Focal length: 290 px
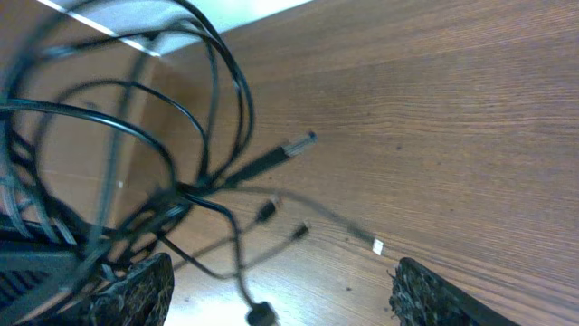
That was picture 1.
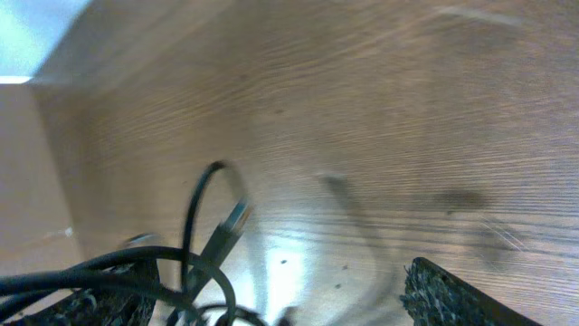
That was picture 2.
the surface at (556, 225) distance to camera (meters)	0.194
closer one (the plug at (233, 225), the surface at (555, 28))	surface at (555, 28)
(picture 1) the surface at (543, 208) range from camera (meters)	0.275
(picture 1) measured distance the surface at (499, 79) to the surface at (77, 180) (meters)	0.970
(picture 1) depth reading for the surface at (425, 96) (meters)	0.368
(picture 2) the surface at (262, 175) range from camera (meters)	0.345
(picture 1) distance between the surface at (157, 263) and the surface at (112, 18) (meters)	0.909
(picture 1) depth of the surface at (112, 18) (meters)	0.774
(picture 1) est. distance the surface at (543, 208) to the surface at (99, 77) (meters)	1.011
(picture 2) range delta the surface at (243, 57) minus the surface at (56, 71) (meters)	-0.339
